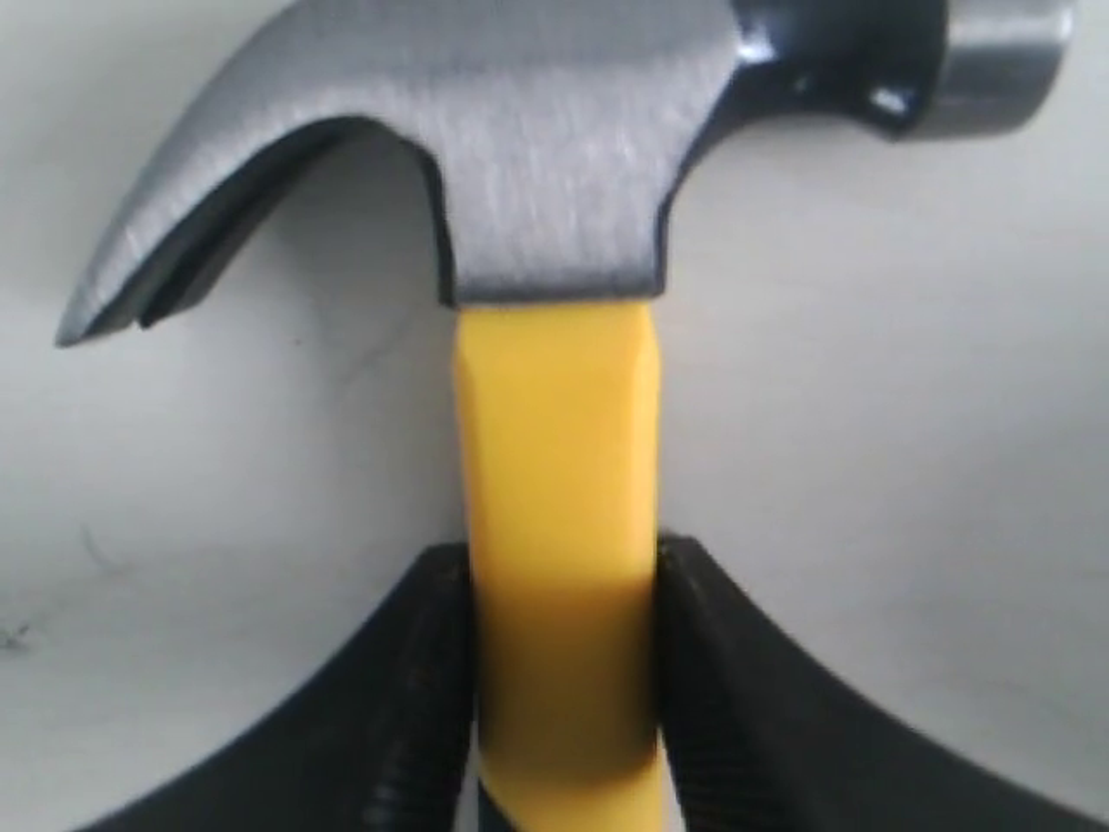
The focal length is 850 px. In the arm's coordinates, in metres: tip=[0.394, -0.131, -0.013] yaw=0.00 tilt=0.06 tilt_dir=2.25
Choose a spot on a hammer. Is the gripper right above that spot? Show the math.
Hammer: pixel (557, 120)
Where the gripper would land: (563, 604)
Error right in the picture: about -0.001 m
Error up in the picture: about 0.065 m
Picture right, in the arm's axes = (cos(yaw), sin(yaw)) = (cos(0.00), sin(0.00)) = (1.000, 0.000)
Picture up, in the arm's axes = (-sin(yaw), cos(yaw)) = (0.000, 1.000)
Move = error right * picture right + error up * picture up = -0.001 * (1.000, 0.000) + 0.065 * (0.000, 1.000) = (-0.001, 0.065) m
Target = tip + move = (0.394, -0.131) + (-0.001, 0.065) = (0.393, -0.066) m
Distance to move = sqrt((-0.001)^2 + 0.065^2) = 0.065 m
Lined up (within 0.02 m)? 0.065 >= 0.02, so no
